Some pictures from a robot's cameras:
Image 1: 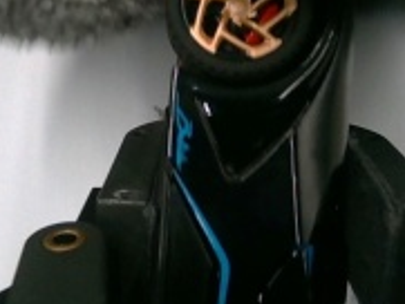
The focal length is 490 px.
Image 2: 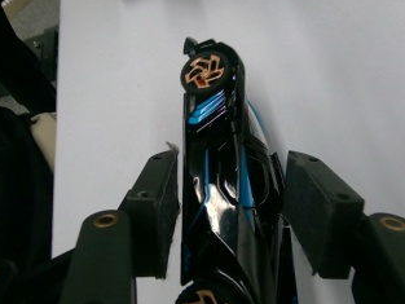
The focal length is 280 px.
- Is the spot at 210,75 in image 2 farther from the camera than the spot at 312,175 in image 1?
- yes
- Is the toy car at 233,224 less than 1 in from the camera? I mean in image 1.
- no
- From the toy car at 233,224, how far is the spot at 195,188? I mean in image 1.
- roughly 0.3 in
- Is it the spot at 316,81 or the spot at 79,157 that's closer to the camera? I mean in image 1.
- the spot at 316,81
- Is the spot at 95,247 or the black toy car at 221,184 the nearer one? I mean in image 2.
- the spot at 95,247
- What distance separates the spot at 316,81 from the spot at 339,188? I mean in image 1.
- roughly 0.8 in
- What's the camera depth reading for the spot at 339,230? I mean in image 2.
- roughly 2.7 in
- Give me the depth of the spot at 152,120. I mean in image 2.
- roughly 7.6 in
